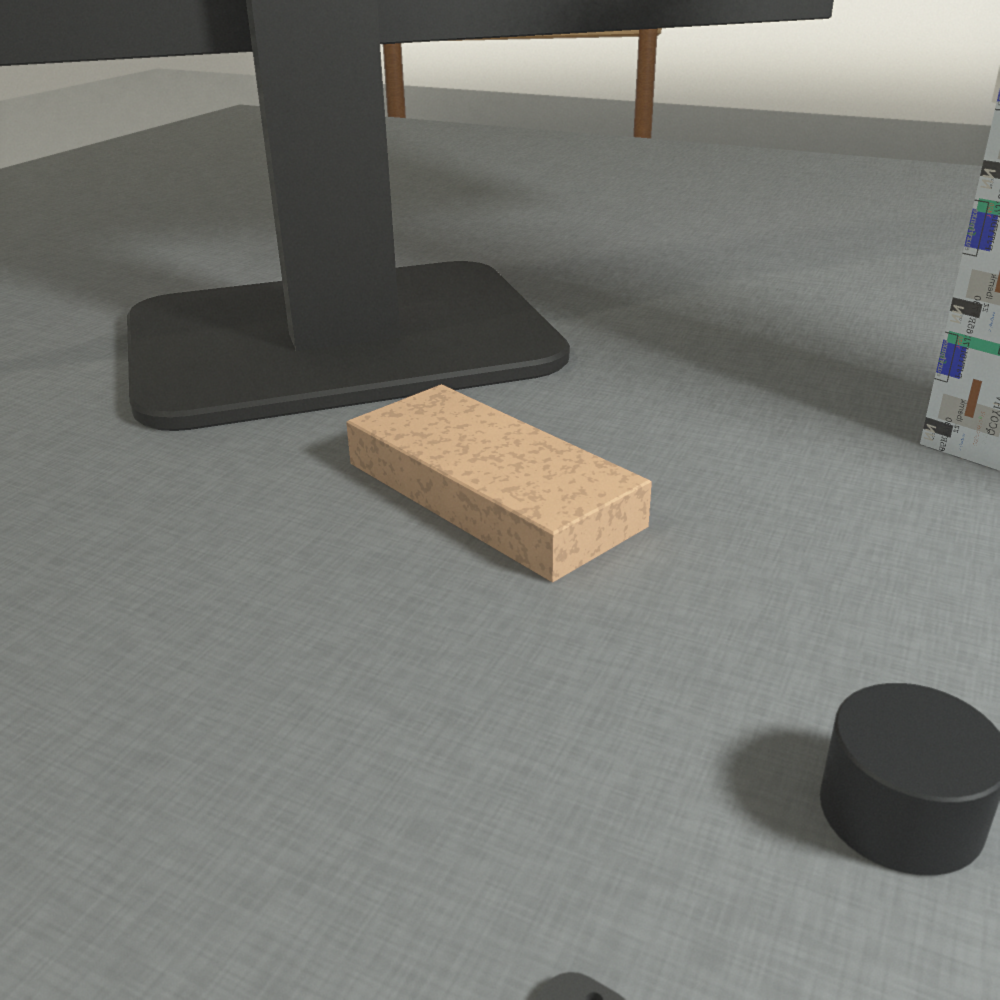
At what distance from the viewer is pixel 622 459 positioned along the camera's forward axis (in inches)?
17.26

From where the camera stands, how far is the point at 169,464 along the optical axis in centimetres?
44.1

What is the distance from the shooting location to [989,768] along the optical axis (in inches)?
9.70

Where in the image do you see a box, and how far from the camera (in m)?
(501, 479), 0.382 m

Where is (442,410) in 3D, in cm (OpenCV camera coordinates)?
(-2.5, -3.8, 43.3)

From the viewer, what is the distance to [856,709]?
0.868 feet

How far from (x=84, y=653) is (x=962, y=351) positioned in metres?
0.354

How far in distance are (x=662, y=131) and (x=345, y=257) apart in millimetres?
3928

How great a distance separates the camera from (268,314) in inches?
22.33

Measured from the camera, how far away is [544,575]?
0.362 m

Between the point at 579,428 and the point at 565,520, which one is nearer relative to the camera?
the point at 565,520

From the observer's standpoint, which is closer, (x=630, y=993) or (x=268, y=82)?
(x=630, y=993)

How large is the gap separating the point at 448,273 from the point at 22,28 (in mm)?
262

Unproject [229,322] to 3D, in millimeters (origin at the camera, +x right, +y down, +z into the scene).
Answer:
(-148, -97, 558)

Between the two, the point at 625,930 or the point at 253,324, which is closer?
the point at 625,930

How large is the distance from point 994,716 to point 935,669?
0.077ft

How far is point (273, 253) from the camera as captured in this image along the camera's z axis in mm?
695

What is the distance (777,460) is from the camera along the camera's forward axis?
0.436 metres
